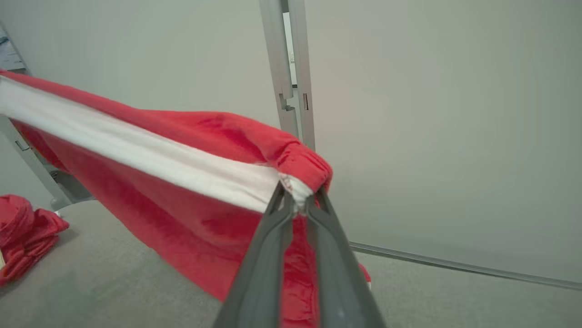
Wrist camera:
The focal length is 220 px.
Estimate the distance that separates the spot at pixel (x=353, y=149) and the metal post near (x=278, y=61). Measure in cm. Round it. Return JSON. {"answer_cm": 23}
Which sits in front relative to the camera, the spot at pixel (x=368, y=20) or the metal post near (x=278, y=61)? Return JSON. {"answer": "spot at pixel (x=368, y=20)"}
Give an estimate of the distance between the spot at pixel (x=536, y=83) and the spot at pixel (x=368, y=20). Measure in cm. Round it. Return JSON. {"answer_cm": 28}
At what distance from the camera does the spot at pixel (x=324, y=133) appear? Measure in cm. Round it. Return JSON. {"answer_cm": 47}
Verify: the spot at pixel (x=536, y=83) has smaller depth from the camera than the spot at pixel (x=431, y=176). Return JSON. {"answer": true}
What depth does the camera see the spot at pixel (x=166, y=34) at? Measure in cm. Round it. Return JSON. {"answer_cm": 47}
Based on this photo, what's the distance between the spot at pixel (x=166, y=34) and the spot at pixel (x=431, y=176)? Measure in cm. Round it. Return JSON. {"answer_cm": 62}
